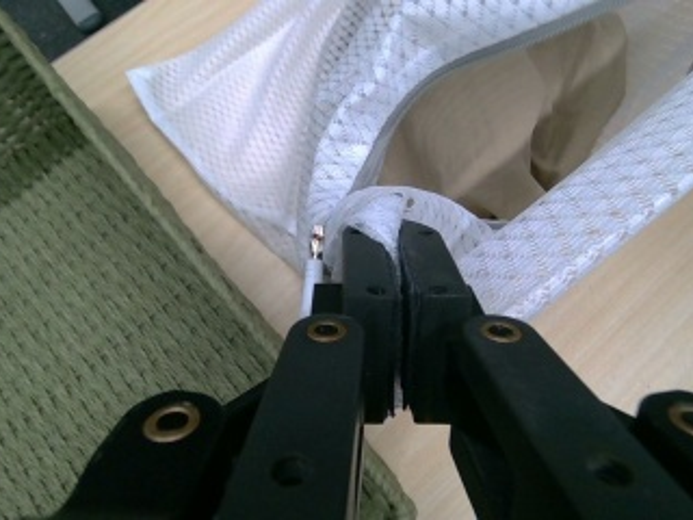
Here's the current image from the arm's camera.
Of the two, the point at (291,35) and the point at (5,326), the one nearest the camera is the point at (5,326).
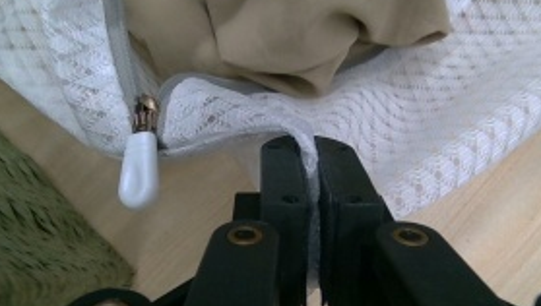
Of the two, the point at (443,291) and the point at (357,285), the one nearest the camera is the point at (443,291).
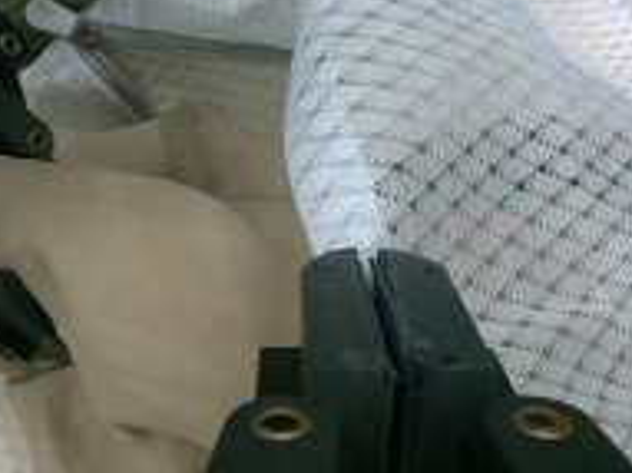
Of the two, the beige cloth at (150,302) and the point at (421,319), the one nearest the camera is the point at (421,319).
